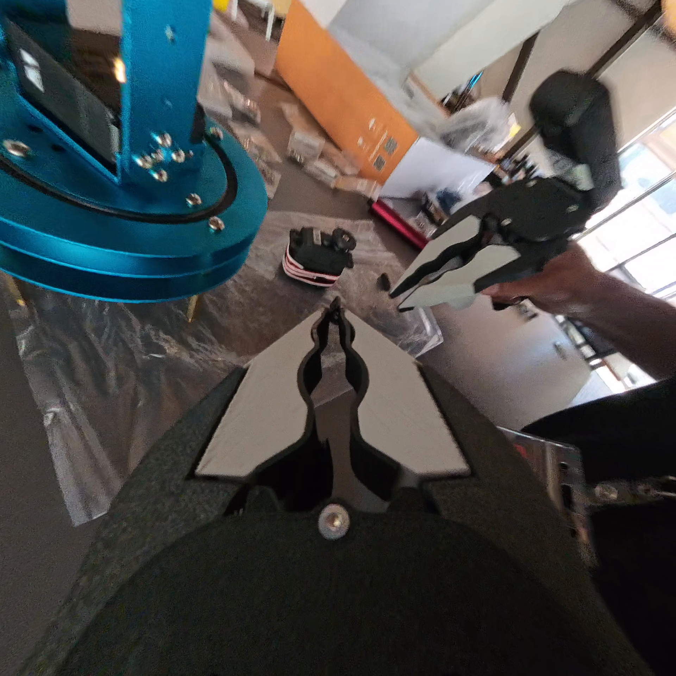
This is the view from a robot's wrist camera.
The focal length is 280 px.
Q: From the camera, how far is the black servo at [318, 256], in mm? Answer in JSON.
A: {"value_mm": 217}
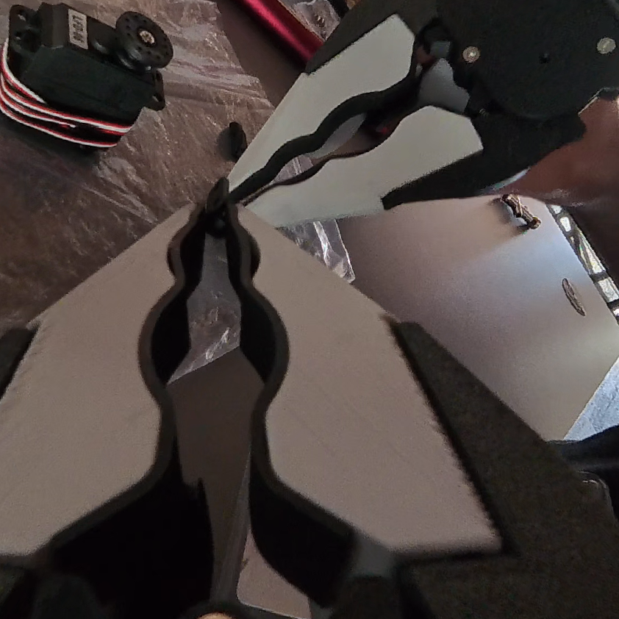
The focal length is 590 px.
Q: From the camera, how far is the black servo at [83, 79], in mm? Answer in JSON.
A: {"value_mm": 178}
